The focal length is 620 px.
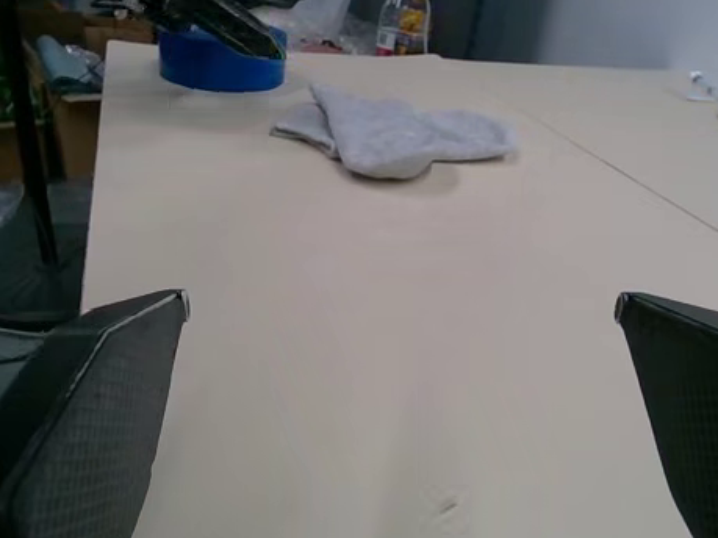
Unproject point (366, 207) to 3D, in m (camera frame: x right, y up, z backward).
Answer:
(0.005, 0.037, -0.368)

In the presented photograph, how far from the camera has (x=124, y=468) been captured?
7.6cm

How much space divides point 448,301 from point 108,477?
221 millimetres

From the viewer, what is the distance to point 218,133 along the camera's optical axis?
1.441 ft

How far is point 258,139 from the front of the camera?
44.0 cm

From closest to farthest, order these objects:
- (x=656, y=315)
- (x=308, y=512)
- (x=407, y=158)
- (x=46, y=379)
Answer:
1. (x=46, y=379)
2. (x=656, y=315)
3. (x=308, y=512)
4. (x=407, y=158)

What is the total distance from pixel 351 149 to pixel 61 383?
1.211 feet

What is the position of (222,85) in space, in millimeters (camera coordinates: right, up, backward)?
(-117, 157, -524)

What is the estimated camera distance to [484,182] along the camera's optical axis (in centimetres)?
42.1

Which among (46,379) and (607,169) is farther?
(607,169)

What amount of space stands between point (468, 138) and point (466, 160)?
0.041 meters

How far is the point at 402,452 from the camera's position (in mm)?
200

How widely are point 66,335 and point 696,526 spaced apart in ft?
0.273

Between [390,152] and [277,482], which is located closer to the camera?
[277,482]

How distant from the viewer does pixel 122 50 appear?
0.625 m

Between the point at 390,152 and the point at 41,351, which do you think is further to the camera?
the point at 390,152

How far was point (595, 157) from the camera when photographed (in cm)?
49.9

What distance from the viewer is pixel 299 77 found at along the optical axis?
1.970 ft

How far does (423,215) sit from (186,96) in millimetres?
254

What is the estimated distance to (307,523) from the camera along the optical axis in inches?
6.93

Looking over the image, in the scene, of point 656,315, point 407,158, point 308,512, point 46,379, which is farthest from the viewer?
point 407,158

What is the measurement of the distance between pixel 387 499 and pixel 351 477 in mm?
13

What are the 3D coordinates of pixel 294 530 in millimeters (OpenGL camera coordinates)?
(-18, -74, -174)
